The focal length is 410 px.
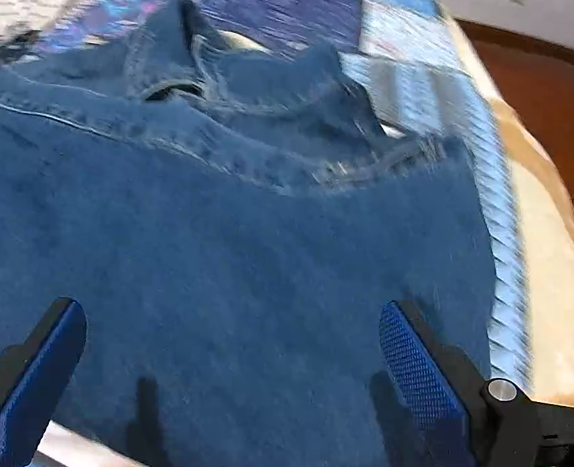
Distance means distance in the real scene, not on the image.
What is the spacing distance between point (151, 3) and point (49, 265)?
366mm

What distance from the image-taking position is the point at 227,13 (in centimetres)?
41.9

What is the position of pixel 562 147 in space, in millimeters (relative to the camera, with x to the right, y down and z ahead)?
(921, -254, 1122)

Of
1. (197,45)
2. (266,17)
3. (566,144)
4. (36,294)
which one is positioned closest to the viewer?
(36,294)

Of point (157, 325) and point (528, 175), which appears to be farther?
point (528, 175)

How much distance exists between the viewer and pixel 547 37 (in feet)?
4.529

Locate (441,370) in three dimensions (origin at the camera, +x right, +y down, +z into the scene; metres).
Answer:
(0.036, 0.031, 0.086)

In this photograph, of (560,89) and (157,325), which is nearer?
(157,325)

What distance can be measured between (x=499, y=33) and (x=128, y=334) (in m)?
1.755

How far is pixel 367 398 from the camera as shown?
17.0 centimetres

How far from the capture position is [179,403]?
0.544ft

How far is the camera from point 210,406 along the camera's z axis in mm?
166

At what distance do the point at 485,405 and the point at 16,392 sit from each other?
0.096 metres

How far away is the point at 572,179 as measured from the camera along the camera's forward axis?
3.431ft

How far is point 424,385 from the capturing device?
0.300ft

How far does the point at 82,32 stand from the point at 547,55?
1.800m

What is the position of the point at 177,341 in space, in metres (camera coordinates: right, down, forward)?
(-0.048, 0.049, 0.177)

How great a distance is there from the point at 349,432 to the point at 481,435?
0.107m

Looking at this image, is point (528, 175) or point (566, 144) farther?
point (566, 144)

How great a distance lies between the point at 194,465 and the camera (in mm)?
157

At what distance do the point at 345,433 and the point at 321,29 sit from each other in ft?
1.424

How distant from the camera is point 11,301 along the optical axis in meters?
0.172

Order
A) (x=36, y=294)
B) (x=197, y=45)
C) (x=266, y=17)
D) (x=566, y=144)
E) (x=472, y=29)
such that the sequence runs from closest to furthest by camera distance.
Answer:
(x=36, y=294)
(x=197, y=45)
(x=266, y=17)
(x=566, y=144)
(x=472, y=29)
